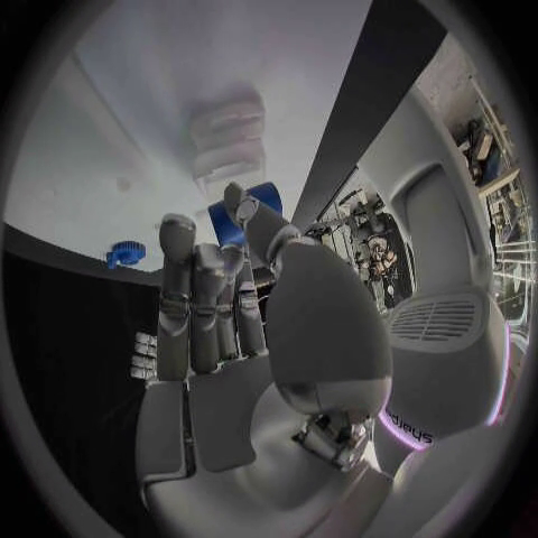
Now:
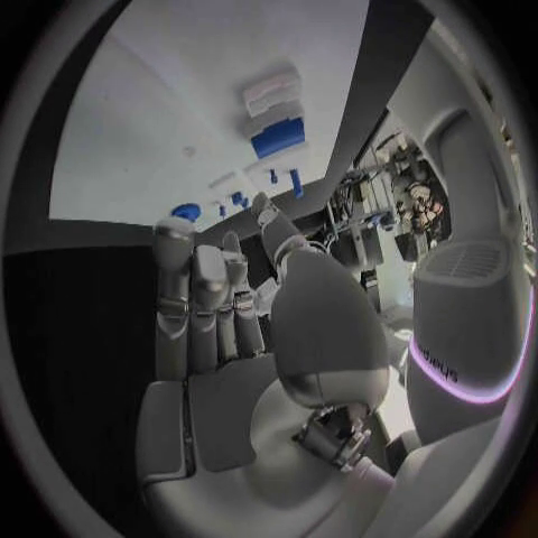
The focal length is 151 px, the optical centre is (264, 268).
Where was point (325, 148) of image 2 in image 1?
[288, 201]
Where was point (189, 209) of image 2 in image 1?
[132, 247]
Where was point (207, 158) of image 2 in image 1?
[147, 195]
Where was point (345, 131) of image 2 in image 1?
[312, 185]
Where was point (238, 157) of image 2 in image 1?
[184, 200]
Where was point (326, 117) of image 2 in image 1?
[292, 166]
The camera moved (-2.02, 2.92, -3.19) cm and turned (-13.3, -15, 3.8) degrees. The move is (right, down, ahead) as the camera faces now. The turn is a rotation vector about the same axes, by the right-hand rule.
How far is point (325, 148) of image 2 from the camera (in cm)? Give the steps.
Match in image 1: (288, 201)
Lens distortion: too large to triangulate
Depth ≈ 22.3 cm
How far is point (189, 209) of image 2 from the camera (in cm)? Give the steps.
Match in image 1: (132, 247)
Lens distortion: too large to triangulate
Depth ≈ 25.4 cm
